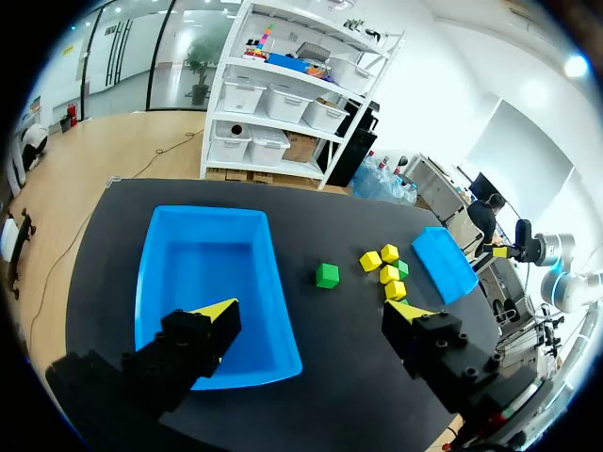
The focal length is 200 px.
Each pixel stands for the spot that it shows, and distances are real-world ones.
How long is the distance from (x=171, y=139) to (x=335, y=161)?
5.592 ft

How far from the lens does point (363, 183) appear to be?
1961 mm

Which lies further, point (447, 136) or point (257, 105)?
point (447, 136)

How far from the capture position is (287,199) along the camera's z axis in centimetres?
44.6

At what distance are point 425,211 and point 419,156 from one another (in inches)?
80.73

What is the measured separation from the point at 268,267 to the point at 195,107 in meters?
2.89

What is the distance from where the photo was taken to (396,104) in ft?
5.83

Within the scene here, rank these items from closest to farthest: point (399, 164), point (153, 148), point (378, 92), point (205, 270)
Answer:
point (205, 270) → point (153, 148) → point (378, 92) → point (399, 164)

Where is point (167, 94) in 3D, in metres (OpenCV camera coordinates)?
(-2.005, -1.898, 1.722)

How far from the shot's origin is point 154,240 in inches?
7.76

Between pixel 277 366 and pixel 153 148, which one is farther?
pixel 153 148

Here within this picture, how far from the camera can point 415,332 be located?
6.9 cm

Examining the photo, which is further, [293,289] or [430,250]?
[430,250]

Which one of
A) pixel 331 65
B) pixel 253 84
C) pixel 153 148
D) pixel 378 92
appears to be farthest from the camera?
pixel 378 92

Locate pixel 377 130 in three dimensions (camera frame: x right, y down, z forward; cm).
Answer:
(77.4, -116.0, 200.6)

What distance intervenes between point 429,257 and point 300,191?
1.309ft

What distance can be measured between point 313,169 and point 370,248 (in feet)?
4.89

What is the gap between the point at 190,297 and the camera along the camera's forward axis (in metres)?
0.23

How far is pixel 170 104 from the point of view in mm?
1818

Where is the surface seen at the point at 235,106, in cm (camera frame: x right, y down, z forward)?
(-52.5, -85.8, 111.4)

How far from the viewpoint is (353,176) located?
6.739ft

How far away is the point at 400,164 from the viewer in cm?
209.4

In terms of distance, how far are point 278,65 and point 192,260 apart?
1369 mm
